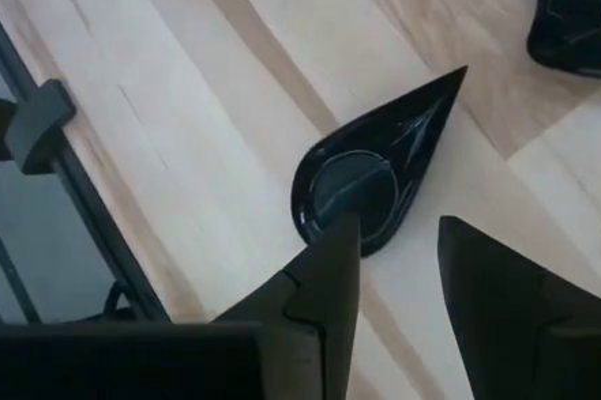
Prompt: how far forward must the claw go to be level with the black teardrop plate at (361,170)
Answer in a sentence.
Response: Counting only the direction the gripper points, the black teardrop plate at (361,170) is ahead of the jaw tips by 2.5 inches.

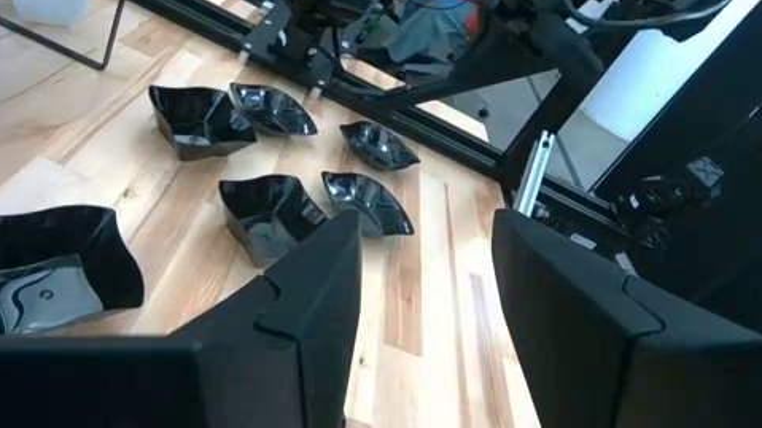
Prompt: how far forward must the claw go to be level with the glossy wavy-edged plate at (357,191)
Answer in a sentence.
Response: Counting only the direction the gripper points, the glossy wavy-edged plate at (357,191) is ahead of the jaw tips by 15.1 inches.

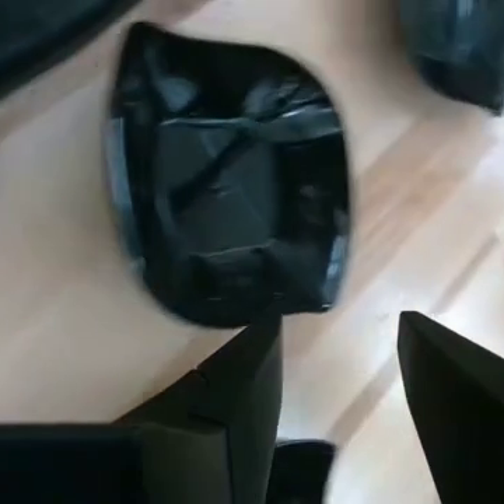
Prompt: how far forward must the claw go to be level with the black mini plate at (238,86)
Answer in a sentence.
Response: Counting only the direction the gripper points, the black mini plate at (238,86) is ahead of the jaw tips by 2.2 inches.

